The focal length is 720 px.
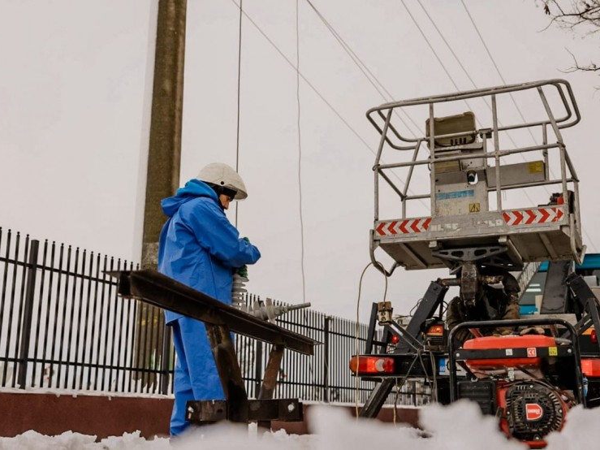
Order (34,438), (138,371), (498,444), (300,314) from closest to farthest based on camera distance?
(498,444) < (34,438) < (138,371) < (300,314)

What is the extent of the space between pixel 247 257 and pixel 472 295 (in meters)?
2.54

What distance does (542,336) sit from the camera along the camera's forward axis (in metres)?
5.12

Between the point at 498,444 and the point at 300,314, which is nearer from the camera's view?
the point at 498,444

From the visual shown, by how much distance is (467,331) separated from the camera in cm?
628

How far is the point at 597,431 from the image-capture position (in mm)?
2522

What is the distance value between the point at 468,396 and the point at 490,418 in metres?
0.77

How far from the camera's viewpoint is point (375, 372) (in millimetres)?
6686

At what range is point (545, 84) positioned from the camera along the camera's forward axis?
6.99 metres

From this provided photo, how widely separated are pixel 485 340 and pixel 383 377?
1683 mm

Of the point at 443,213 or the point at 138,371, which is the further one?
the point at 138,371

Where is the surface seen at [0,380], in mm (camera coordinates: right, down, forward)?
(-2868, 1489, 6980)

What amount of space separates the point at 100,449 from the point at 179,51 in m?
6.58

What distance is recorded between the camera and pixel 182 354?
496cm

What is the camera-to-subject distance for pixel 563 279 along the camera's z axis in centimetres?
744

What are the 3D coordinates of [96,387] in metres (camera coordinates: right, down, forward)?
(-2.22, 1.76, 7.93)

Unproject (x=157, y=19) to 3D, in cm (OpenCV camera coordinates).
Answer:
(-217, -312, 1103)

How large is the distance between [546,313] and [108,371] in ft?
15.8

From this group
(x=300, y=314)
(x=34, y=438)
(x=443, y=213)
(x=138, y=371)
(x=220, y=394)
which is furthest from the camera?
(x=300, y=314)

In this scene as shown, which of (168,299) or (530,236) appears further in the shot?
(530,236)

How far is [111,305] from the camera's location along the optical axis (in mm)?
8463

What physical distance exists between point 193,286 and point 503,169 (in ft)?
13.9

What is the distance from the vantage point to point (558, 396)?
16.0 feet
